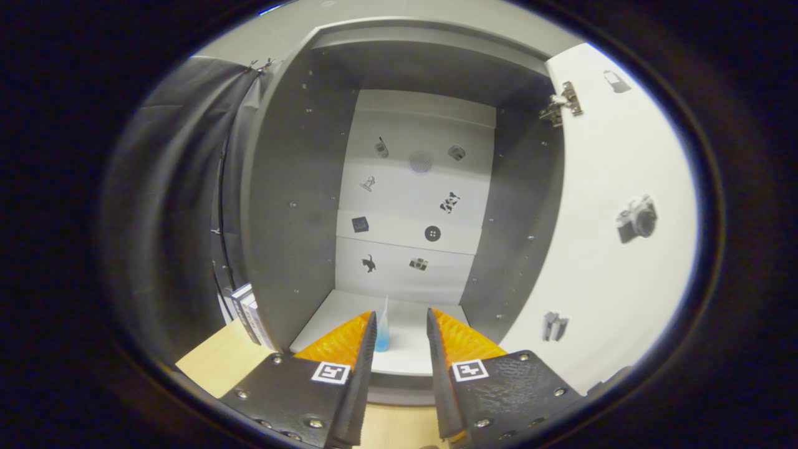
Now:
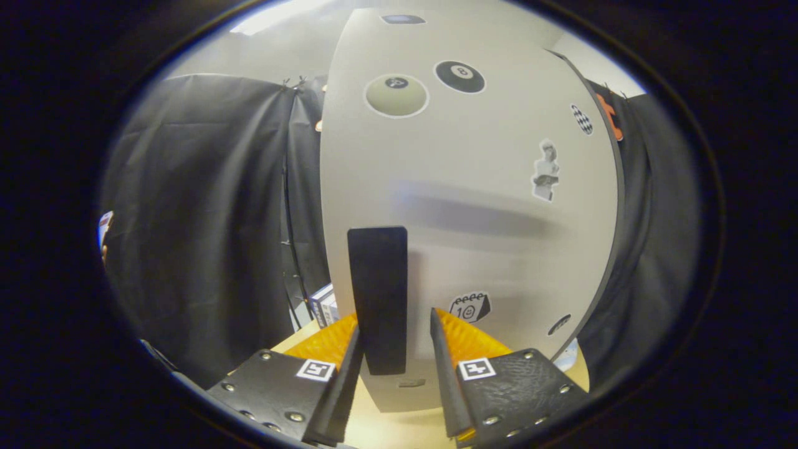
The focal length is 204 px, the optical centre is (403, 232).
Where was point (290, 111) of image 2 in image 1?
[245, 94]
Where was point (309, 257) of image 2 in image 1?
[236, 248]
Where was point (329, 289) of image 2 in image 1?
[249, 288]
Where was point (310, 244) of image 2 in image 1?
[236, 236]
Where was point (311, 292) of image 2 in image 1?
[236, 288]
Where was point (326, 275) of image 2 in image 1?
[250, 270]
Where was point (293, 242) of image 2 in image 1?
[223, 231]
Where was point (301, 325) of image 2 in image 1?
[232, 318]
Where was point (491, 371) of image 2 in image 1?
on the gripper
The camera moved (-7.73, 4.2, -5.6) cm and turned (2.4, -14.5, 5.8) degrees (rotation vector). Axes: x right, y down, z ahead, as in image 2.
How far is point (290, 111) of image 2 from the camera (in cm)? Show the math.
Match in image 1: (245, 94)
Lens distortion: too large to triangulate
Estimated depth ≈ 67.9 cm
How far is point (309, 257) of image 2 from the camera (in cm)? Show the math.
Match in image 1: (236, 248)
Lens distortion: too large to triangulate
Estimated depth ≈ 80.0 cm
